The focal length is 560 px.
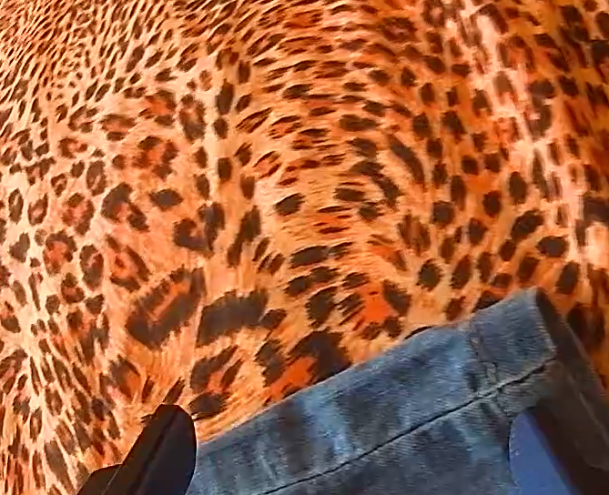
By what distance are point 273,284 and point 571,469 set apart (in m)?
0.11

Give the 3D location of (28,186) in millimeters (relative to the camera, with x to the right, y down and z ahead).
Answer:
(-141, -31, 260)

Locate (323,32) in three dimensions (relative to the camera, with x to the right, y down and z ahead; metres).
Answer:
(0.007, -0.083, 0.206)

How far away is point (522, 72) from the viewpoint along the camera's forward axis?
6.26 inches

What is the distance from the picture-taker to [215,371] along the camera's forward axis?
0.18 m

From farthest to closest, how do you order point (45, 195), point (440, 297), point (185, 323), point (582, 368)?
point (45, 195) > point (185, 323) > point (440, 297) > point (582, 368)

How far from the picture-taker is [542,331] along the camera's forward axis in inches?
4.94

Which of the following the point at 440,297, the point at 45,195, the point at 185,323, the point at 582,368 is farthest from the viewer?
the point at 45,195

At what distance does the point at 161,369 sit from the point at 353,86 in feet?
0.39

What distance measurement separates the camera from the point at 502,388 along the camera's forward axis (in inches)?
4.98

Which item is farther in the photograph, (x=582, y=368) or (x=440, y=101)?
(x=440, y=101)

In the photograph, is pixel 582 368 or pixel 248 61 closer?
pixel 582 368

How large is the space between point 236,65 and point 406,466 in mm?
165

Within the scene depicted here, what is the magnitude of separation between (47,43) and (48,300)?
0.18 metres

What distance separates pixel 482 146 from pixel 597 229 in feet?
0.15

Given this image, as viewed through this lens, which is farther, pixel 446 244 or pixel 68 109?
pixel 68 109

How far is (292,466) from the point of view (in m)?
0.14

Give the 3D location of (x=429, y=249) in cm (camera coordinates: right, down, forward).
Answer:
(3.6, 0.1, 15.9)

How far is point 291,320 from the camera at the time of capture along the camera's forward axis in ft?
0.56

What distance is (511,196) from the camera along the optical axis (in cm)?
15.3

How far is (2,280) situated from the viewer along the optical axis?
0.810 feet

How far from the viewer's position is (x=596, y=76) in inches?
6.00

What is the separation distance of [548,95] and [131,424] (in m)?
0.17
